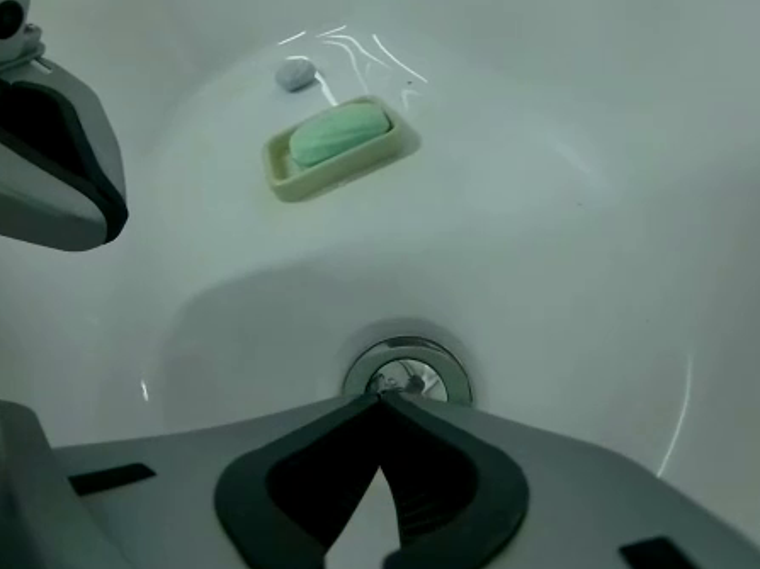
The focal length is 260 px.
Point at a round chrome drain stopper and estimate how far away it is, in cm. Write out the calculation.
Location: (412, 366)
Edges: (354, 363), (464, 373)
Span in pixels = √((464 - 354)² + (373 - 363)²) = 110 px
Physical span ≈ 6.6 cm
Depth = focal length · physical span / span in pixels = 260 · 6.6 / 110 = 15.6 cm
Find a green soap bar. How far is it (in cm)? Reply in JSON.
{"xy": [344, 128], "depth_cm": 20.1}
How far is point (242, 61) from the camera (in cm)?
41.5
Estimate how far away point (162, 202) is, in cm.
27.5
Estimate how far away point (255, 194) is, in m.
0.234
